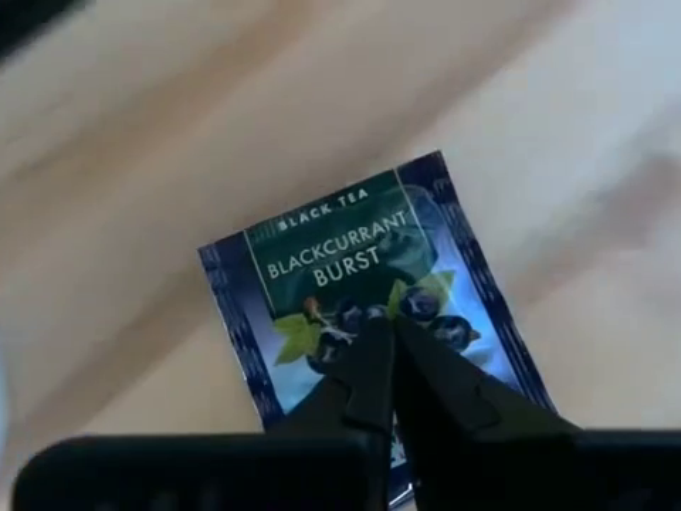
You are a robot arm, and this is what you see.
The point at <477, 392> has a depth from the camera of 69 mm.
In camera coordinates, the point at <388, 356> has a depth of 83 mm.
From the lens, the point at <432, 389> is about 72 mm away.
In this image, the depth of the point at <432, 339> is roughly 92 mm.
